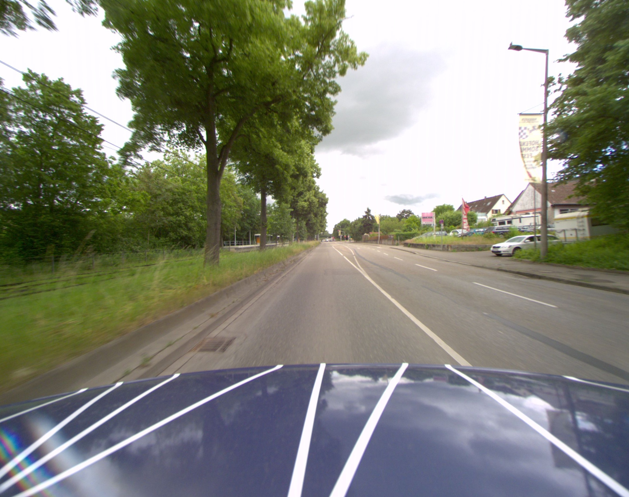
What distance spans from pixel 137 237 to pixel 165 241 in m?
4.56

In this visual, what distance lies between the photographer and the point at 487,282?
8.60 m

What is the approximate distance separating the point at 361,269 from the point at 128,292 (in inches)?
394

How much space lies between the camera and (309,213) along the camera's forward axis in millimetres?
35325

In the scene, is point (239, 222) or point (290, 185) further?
point (239, 222)

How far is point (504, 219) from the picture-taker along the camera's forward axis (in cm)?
3512

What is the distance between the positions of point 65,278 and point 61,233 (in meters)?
5.35

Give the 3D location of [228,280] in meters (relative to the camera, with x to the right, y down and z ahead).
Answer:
(-2.63, 0.97, 7.61)

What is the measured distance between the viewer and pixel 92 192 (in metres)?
19.2

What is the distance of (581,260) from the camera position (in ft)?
34.7

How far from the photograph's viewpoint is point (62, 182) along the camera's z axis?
663 inches

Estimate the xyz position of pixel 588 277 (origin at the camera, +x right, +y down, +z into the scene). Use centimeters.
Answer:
(1019, 107, 868)

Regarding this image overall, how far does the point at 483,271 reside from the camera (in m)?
11.6

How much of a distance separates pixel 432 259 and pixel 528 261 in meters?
5.51

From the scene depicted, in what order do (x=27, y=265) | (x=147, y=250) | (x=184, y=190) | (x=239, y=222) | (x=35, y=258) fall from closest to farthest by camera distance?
(x=27, y=265)
(x=35, y=258)
(x=147, y=250)
(x=184, y=190)
(x=239, y=222)

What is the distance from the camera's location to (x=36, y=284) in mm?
11870

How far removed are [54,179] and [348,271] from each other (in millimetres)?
18226

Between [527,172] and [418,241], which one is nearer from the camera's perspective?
[527,172]

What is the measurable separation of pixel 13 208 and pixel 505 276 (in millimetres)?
25685

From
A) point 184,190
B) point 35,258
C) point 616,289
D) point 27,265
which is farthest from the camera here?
point 184,190

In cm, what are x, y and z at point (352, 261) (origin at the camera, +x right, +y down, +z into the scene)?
(281, 92, 1743)

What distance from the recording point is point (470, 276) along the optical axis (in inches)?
388

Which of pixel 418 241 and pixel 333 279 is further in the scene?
pixel 418 241
